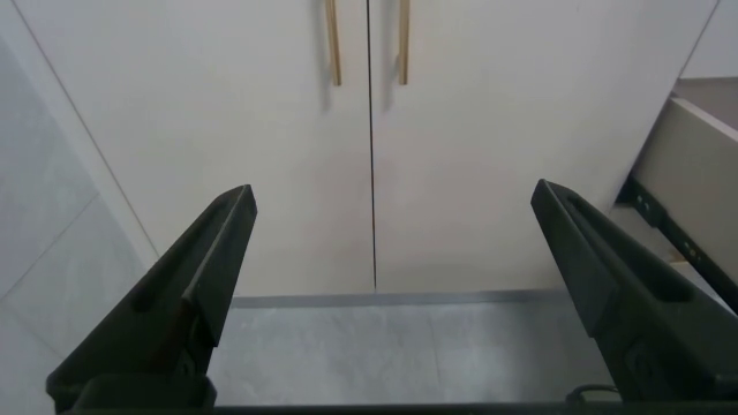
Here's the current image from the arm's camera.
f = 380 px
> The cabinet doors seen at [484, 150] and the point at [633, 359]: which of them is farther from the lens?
the cabinet doors seen at [484, 150]
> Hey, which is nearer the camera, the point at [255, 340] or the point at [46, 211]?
the point at [46, 211]
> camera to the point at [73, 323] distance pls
52 cm
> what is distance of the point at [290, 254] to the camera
68 cm
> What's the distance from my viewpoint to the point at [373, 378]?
75 cm
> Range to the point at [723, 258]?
44 cm
